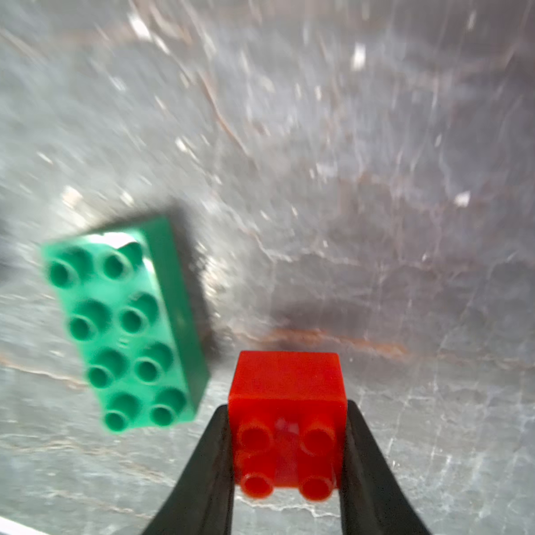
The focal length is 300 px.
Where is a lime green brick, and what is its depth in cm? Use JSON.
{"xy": [113, 272], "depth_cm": 8.6}
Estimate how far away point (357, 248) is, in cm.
10.4
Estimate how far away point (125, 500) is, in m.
0.140
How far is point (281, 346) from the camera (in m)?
0.116
